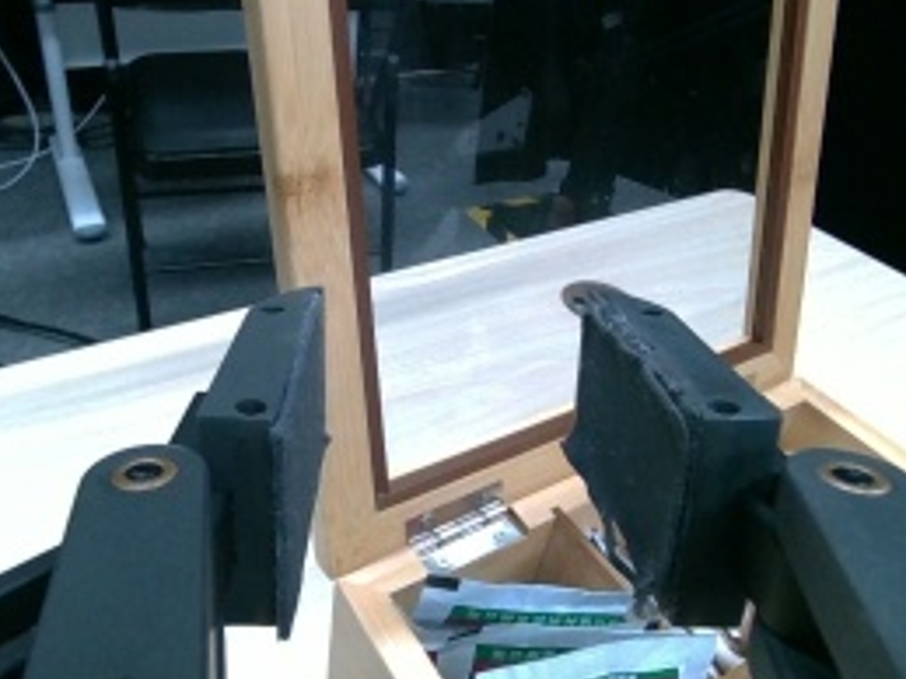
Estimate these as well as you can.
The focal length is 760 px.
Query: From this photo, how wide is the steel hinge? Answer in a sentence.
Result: To grasp the steel hinge, the gripper must open about 2.0 centimeters.
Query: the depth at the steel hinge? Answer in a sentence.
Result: The steel hinge appears at a camera distance of 25.1 centimeters.
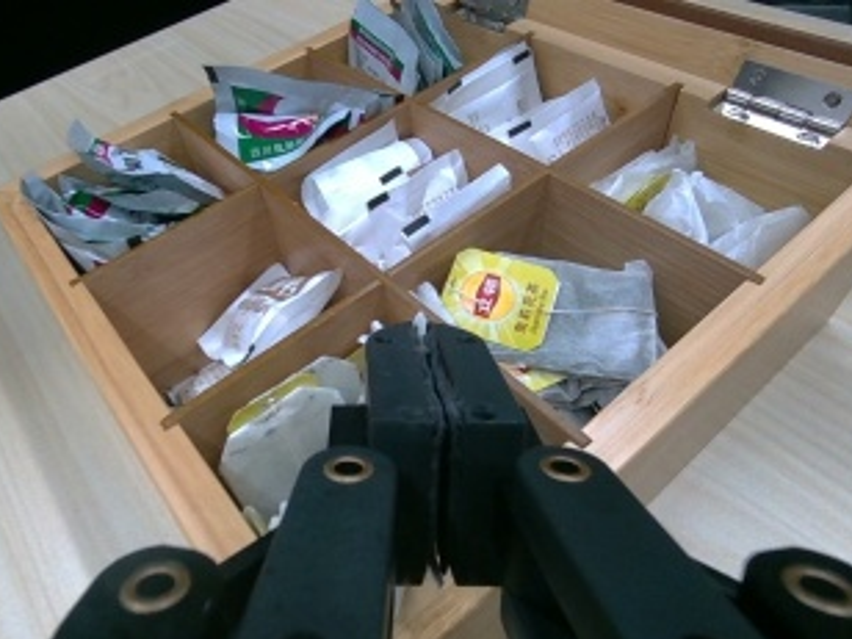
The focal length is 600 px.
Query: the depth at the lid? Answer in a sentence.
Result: The lid appears at a camera distance of 21.6 centimeters.
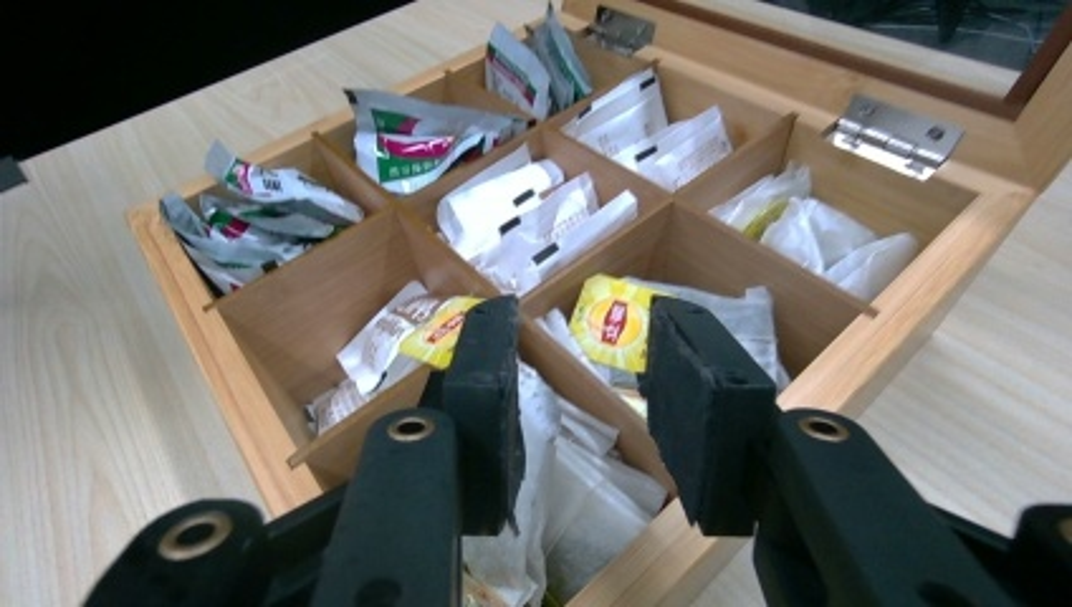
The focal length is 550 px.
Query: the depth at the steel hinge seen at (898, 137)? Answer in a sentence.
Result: The steel hinge seen at (898, 137) appears at a camera distance of 19.6 centimeters.
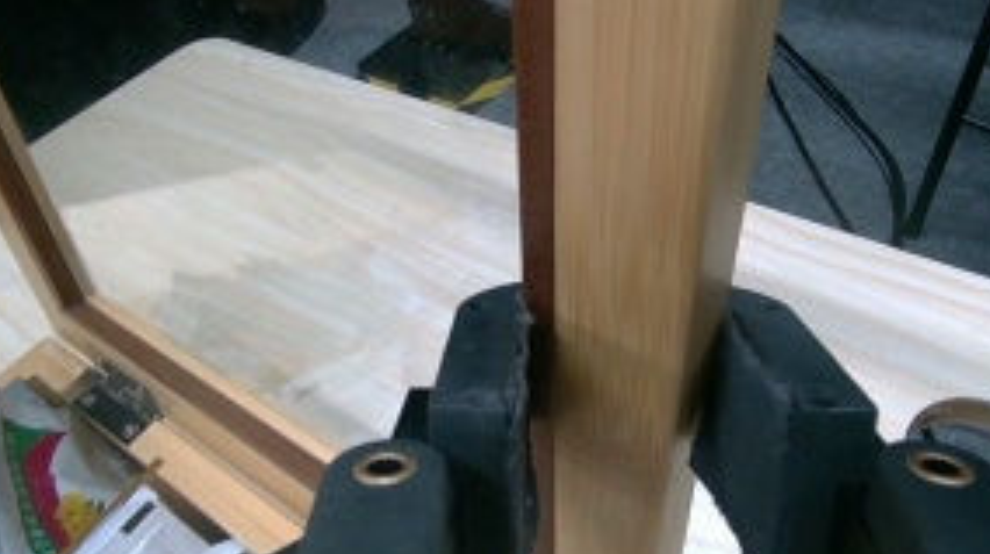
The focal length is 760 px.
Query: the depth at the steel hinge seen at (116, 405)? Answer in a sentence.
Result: The steel hinge seen at (116, 405) appears at a camera distance of 23.6 centimeters.
